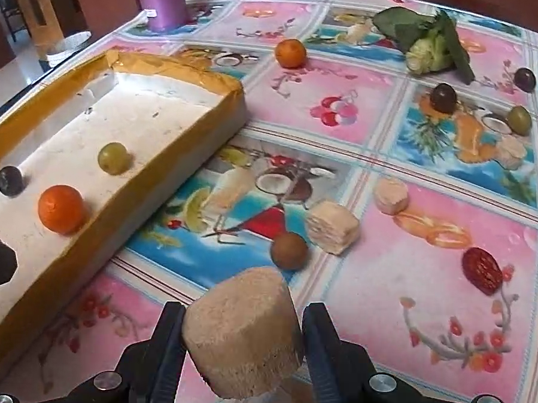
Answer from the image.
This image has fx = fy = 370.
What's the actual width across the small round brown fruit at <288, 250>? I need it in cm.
2.1 centimetres
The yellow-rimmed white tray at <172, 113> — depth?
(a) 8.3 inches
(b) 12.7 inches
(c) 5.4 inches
b
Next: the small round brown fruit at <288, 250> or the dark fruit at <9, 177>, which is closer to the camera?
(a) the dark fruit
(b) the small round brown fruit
b
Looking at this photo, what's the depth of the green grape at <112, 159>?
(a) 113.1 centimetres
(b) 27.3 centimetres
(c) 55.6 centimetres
b
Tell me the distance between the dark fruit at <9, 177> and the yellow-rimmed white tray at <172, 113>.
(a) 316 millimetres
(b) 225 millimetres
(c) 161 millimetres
c
